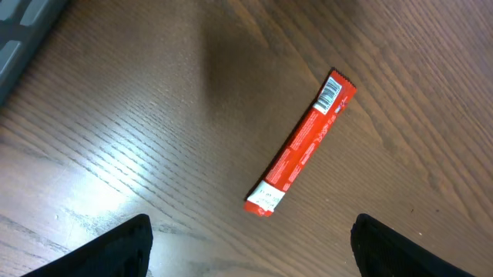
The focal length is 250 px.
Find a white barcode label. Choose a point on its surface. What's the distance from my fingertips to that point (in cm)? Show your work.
Where the fingertips would meet: at (245, 227), depth: about 9.5 cm
White barcode label: at (331, 91), depth: about 23.3 cm
Ahead = object depth - fingertip depth = 23.3 - 9.5 = 13.8 cm
Right of the fingertips: about 7.8 cm
Down from the fingertips: about -7.8 cm
Straight-line distance = sqrt(ahead^2 + right^2 + down^2) = sqrt(13.8^2 + 7.8^2 + (-7.8)^2) = 17.7 cm
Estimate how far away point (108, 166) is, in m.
0.215
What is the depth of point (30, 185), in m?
0.205
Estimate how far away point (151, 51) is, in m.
0.202
